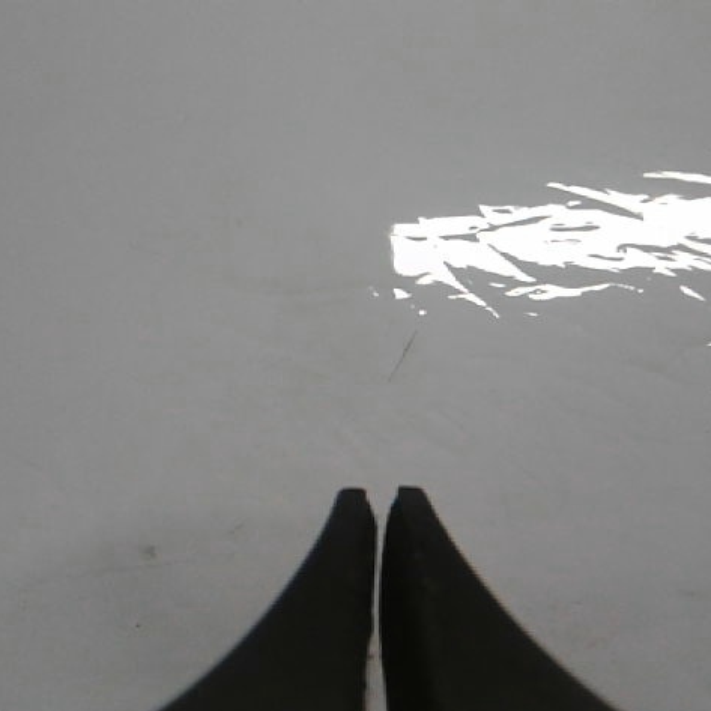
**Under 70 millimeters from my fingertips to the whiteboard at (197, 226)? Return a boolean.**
false

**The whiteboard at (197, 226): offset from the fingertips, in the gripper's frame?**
55 millimeters to the left; 21 millimeters up; 134 millimeters forward

